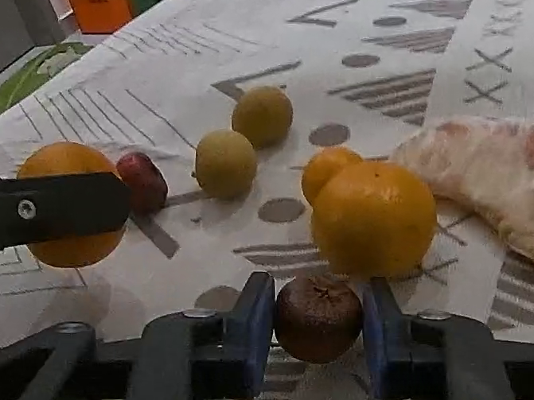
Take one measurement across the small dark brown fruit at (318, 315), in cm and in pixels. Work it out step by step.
Actual size: about 2.0 cm
Edges: (318, 274), (318, 363)
Apparent size = 363 - 274 = 89 px
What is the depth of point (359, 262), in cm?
17.5
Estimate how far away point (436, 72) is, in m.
0.261
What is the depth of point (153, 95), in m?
0.317
